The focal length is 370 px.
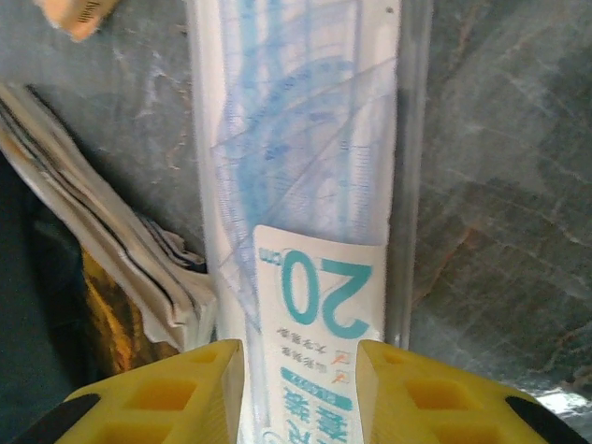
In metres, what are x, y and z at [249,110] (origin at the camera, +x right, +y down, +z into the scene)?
(-0.016, -0.038, 0.123)

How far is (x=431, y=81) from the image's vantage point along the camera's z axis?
0.284ft

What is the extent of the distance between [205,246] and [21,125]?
0.135 metres

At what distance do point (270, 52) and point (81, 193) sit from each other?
12.3 centimetres

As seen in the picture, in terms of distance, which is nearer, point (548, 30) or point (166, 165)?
point (548, 30)

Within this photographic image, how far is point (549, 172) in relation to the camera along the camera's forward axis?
76 millimetres

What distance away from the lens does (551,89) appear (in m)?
0.073

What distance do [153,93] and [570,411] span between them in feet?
0.580

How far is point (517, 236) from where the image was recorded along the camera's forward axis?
0.083 metres

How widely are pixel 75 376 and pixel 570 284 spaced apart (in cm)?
28.1

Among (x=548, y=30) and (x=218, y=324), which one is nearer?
(x=548, y=30)

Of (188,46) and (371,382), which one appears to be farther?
(188,46)

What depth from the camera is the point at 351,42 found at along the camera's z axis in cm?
9.5

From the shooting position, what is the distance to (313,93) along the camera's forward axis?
10.6 centimetres

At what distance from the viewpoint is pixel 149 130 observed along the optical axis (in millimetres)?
167

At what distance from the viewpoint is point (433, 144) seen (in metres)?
0.090

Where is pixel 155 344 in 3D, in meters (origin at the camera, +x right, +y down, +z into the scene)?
(-0.070, 0.061, 0.183)

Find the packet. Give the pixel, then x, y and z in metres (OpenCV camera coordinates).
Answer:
(307,166), at (0.003, -0.017, 0.112)
